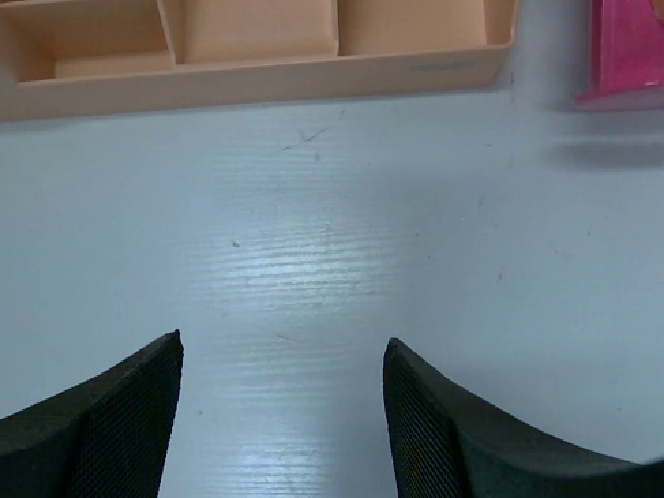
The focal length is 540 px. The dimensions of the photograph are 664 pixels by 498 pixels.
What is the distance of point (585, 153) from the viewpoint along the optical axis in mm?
289

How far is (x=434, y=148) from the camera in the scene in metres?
0.293

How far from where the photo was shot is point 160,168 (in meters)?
0.298

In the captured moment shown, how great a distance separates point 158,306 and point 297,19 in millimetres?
166

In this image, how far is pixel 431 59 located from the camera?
10.37 inches

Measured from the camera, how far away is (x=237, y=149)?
298 millimetres

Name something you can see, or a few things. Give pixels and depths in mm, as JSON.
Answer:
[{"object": "peach rack", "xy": [235, 21], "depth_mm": 279}]

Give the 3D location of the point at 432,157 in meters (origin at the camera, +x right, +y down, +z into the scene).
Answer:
(0.054, -0.048, 0.292)

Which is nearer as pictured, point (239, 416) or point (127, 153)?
point (239, 416)

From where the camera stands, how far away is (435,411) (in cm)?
9.1

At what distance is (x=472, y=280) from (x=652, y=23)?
0.136 metres

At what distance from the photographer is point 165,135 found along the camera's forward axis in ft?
0.987

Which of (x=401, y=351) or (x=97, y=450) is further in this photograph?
(x=401, y=351)

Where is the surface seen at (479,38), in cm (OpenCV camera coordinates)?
(7.9, -11.3, 29.8)

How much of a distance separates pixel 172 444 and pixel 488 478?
0.249 m

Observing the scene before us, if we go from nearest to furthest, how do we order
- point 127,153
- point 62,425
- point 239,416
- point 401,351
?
point 62,425 → point 401,351 → point 239,416 → point 127,153

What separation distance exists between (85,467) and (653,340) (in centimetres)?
27.9

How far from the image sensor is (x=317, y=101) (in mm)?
299
